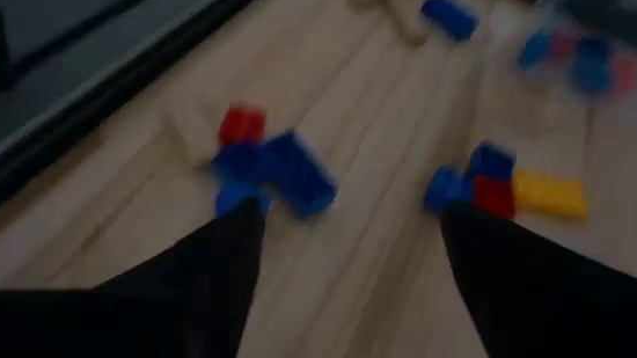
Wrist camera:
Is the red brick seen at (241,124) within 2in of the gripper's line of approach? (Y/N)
N

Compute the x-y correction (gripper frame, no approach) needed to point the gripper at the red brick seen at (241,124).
left 7.7cm; down 2.6cm

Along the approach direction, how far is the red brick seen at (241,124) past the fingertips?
19.4cm

